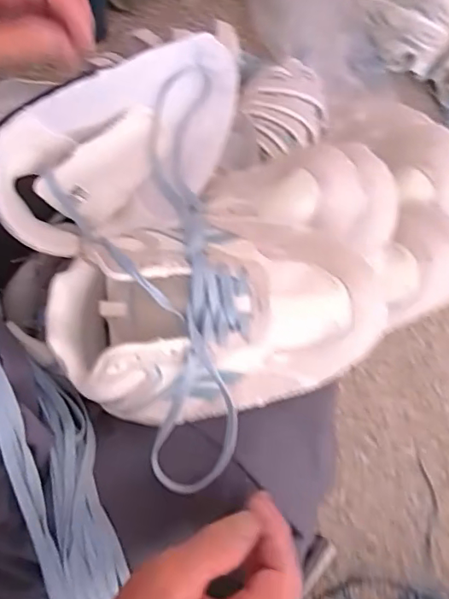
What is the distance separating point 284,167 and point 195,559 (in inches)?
11.01

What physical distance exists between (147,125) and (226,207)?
0.335 feet

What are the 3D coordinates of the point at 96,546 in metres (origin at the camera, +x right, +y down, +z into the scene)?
(-0.097, 0.173, 0.374)

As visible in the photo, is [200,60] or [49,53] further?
[200,60]

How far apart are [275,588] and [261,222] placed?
8.95 inches

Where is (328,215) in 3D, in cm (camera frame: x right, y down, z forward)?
(7.4, -6.7, 37.8)

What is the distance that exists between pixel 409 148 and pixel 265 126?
1.211ft

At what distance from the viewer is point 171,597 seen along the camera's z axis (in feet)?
0.923

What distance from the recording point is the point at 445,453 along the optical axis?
2.992 feet

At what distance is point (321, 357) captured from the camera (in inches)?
14.21

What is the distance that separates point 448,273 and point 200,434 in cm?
22.9

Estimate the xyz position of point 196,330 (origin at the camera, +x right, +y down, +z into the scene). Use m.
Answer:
(-0.022, 0.017, 0.344)

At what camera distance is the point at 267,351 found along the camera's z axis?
359 millimetres

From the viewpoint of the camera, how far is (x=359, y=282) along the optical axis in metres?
0.357

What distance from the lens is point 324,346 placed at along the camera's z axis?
0.356m

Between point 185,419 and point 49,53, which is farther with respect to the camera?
point 185,419

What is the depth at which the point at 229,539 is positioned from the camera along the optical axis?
0.306 metres

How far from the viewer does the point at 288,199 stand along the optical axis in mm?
385

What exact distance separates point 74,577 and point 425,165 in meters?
0.427

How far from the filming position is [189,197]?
16.90 inches
